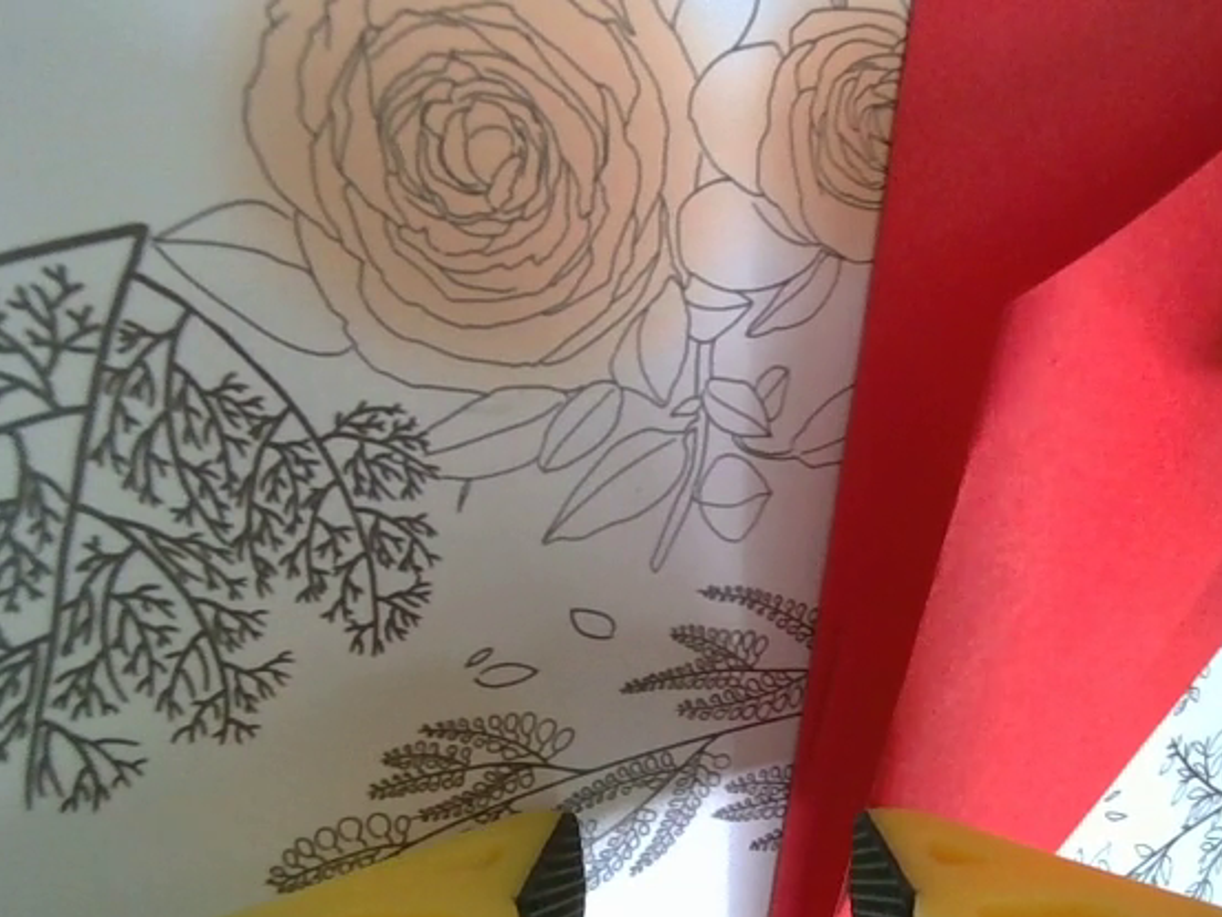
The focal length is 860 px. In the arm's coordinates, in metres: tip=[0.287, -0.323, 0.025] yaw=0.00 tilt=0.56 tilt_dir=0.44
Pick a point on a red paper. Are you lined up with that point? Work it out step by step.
Red paper: pixel (1143, 381)
Going straight down, the gripper lands at: (678, 807)
Gap right in the image ≈ 0.062 m
Gap up in the image ≈ 0.047 m
Image right, in the arm's axes = (cos(yaw), sin(yaw)) = (cos(0.00), sin(0.00)) = (1.000, 0.000)
Image up, in the arm's axes = (-sin(yaw), cos(yaw)) = (0.000, 1.000)
Move = gap right × image right + gap up × image up = 0.062 × (1.000, 0.000) + 0.047 × (0.000, 1.000) = (0.062, 0.047) m
Target = tip + move = (0.287, -0.323) + (0.062, 0.047) = (0.349, -0.276) m
Distance to move = √(0.062² + 0.047²) = 0.078 m
Lined up (within 0.02 m)? 0.078 ≥ 0.02, so no
